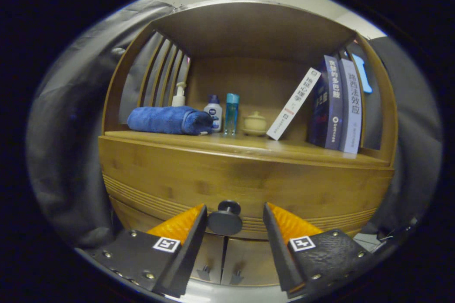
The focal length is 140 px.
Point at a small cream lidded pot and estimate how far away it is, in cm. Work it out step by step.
Location: (255, 123)
Endpoints: (243, 123), (266, 123)
Size in the image = 266 - 243 = 23 px
True size: about 6.5 cm
Distance from the camera = focal length * true size / size in the image = 140 * 6.5 / 23 = 39.6 cm
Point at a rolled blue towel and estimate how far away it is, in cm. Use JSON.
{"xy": [168, 120], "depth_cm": 23.0}
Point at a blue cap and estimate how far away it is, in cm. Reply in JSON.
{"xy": [214, 98], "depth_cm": 43.0}
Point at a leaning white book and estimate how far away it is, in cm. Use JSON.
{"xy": [294, 104], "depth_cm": 30.7}
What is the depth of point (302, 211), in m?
0.16
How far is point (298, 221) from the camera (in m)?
0.10
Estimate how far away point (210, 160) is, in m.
0.16
